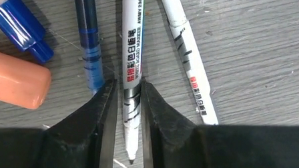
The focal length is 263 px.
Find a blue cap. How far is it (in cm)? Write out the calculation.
Pixel: (18, 25)
Endpoints: (6, 35), (32, 14)
Size in pixels = √((32 - 6)² + (35 - 14)²) = 33 px
Physical size ≈ 1.5 cm
Depth = focal length · physical size / size in pixels = 263 · 1.5 / 33 = 12.0 cm
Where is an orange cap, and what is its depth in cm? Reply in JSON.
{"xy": [3, 76], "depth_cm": 12.2}
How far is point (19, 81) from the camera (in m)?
0.12
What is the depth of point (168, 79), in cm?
15.3
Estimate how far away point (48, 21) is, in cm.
13.0
